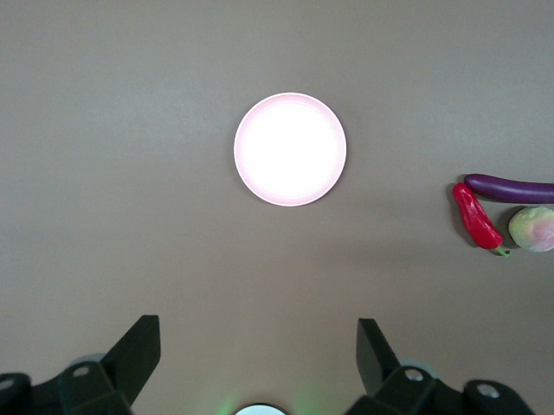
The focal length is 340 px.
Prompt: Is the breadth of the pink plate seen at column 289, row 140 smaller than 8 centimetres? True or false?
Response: False.

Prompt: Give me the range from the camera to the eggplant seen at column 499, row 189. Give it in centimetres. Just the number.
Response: 58.2

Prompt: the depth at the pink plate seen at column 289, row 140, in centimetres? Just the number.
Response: 60.9

